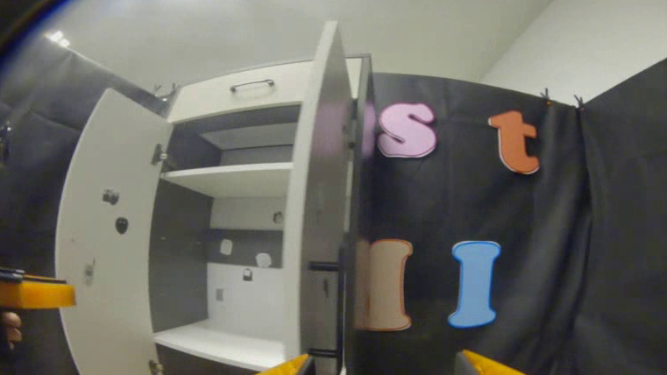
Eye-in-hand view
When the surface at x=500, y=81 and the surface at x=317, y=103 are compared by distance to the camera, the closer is the surface at x=317, y=103.
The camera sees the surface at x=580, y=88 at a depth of 84.1 cm.
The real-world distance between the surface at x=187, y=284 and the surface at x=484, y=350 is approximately 96.8 cm.
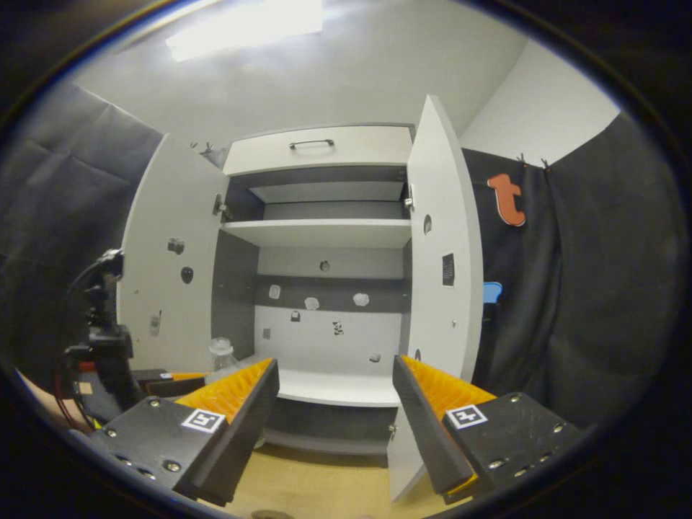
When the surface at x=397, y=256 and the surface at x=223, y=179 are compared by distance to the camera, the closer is the surface at x=223, y=179.
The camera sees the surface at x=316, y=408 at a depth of 64.4 cm.
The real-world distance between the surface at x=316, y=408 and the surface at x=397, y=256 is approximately 65.7 cm.
